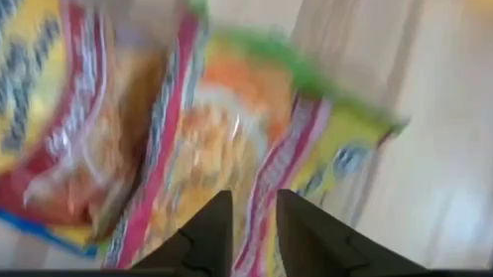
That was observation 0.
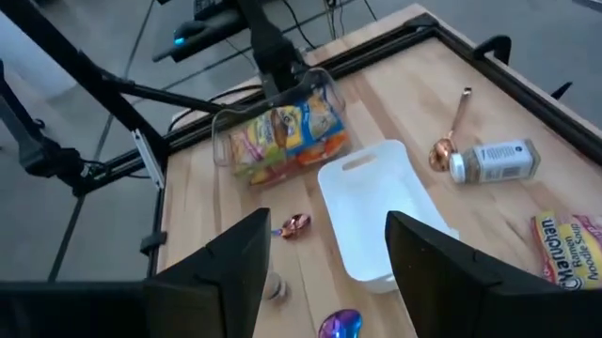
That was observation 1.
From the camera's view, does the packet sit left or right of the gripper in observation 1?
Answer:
right
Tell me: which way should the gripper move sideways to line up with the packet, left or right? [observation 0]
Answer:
left
